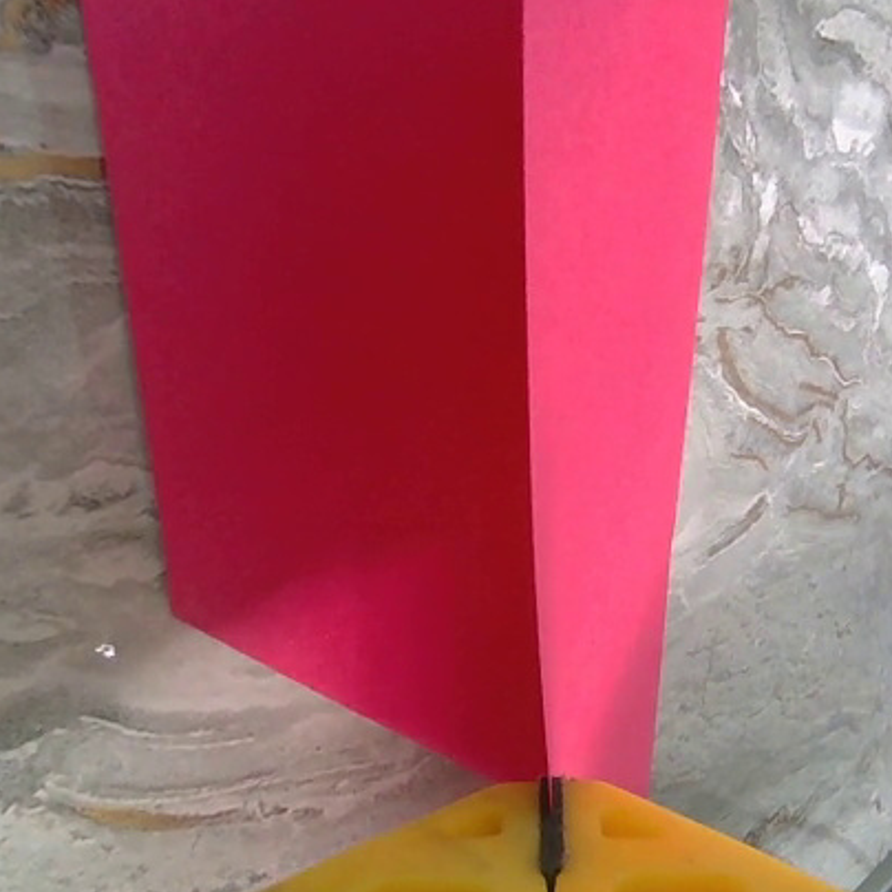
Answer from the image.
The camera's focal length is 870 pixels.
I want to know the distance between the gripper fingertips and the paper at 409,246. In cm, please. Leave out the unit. 6.2
